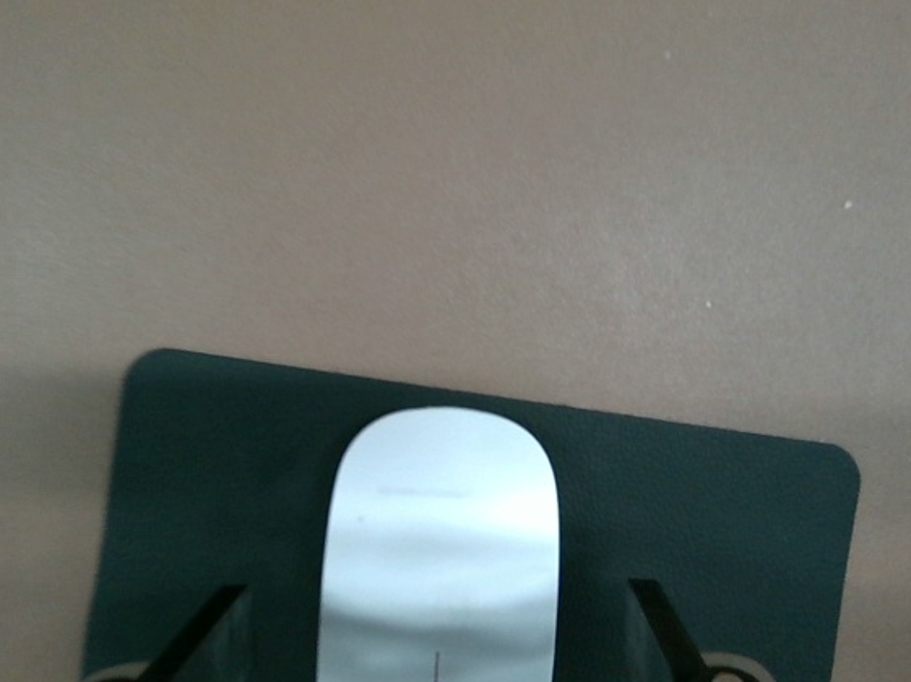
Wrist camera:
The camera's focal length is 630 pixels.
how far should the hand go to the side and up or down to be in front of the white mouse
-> 0.1 centimetres to the left and 1.1 centimetres up
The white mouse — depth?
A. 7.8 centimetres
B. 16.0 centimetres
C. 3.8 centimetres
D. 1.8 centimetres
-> B. 16.0 centimetres
